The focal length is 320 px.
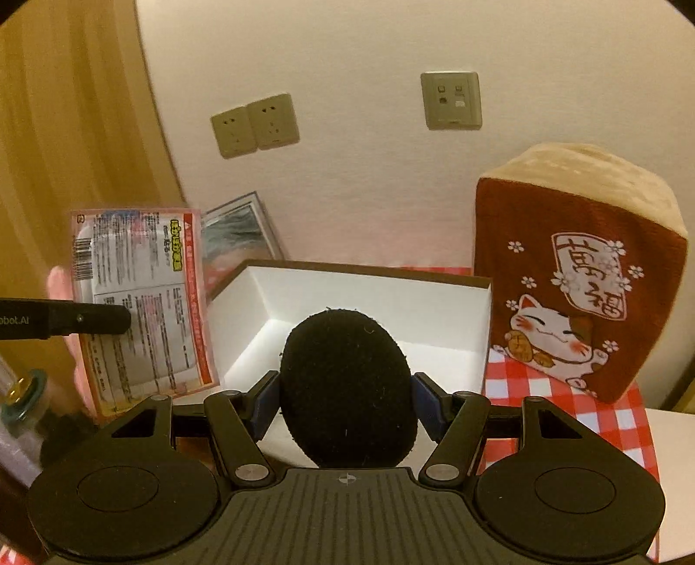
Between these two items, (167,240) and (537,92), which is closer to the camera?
(167,240)

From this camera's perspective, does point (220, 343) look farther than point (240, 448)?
Yes

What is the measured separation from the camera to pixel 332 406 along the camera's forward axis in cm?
11.9

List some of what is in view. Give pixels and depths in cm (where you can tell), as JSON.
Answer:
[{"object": "checked cloth", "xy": [588, 418]}, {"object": "printed packet", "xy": [139, 296], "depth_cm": 18.7}, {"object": "open box", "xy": [443, 304], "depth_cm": 36.5}, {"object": "cat cushion", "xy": [574, 278], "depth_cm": 25.7}]

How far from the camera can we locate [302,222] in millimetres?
596

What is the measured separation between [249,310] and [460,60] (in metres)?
0.49

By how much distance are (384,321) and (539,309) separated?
0.643 feet

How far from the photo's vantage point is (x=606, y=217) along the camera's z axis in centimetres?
20.2

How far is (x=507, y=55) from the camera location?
320 mm

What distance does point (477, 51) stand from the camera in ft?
1.09

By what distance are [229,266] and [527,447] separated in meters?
0.56

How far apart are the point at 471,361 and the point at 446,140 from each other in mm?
323

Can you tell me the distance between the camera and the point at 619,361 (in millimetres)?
244

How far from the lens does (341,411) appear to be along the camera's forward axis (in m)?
0.12

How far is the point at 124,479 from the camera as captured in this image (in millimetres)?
46

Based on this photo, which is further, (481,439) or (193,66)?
(193,66)

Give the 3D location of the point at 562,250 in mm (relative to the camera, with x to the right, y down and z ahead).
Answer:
(202, -47, 254)

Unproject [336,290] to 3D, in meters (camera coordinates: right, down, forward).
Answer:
(-0.013, -0.014, 0.421)
